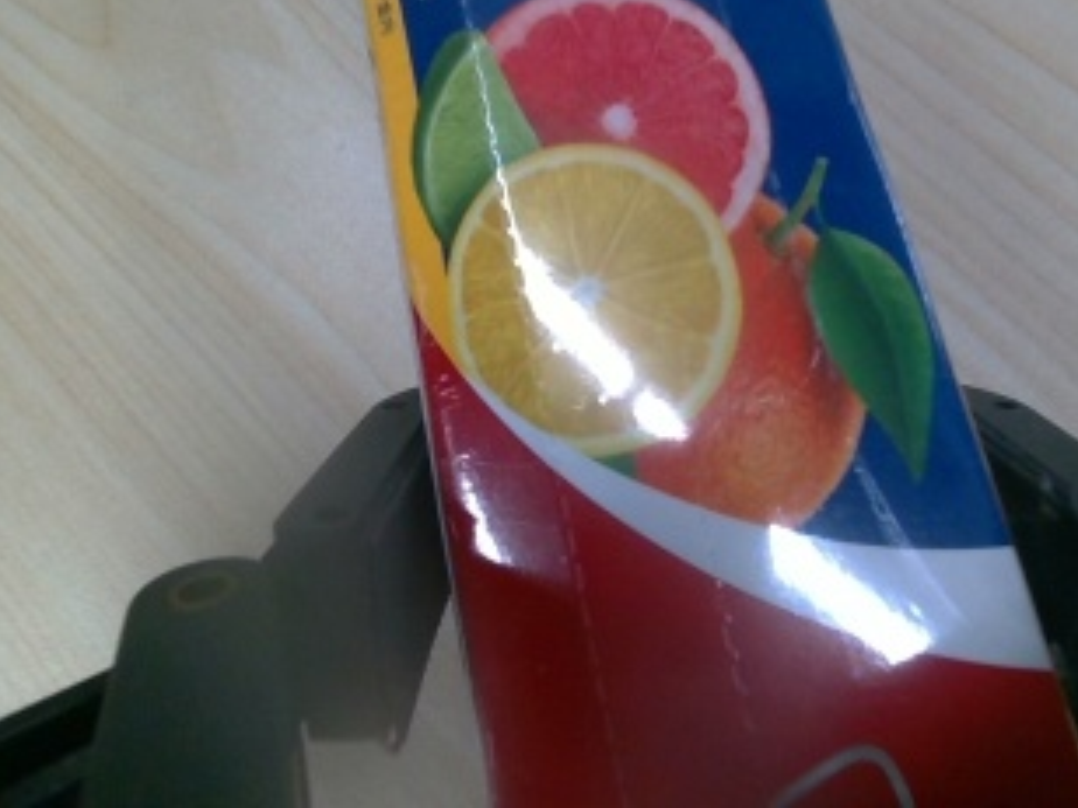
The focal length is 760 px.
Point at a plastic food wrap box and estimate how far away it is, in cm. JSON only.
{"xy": [754, 634], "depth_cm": 5.5}
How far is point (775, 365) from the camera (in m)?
0.069
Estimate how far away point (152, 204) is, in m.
0.140
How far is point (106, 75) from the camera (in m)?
0.146
